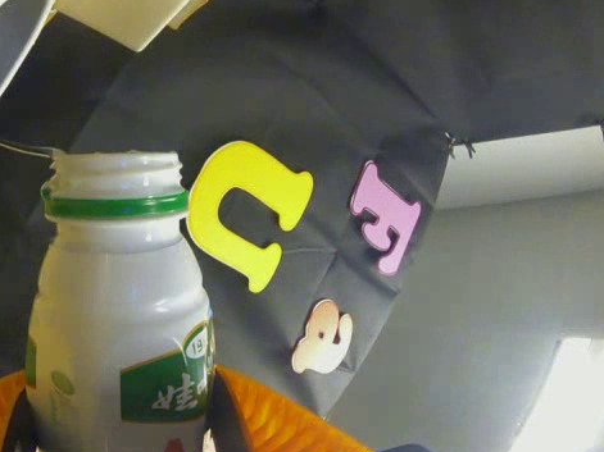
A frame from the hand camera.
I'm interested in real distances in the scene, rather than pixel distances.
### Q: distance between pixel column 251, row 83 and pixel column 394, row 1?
Roughly 0.444 m in a straight line.

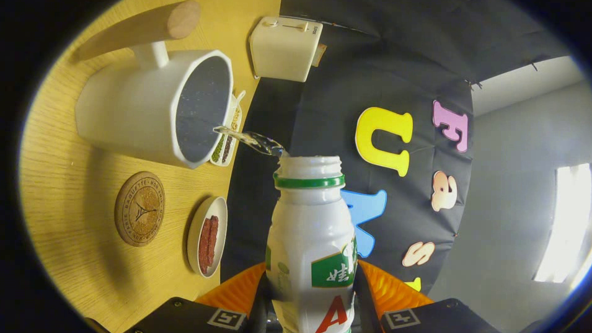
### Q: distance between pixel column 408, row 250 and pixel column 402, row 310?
Roughly 0.940 m in a straight line.

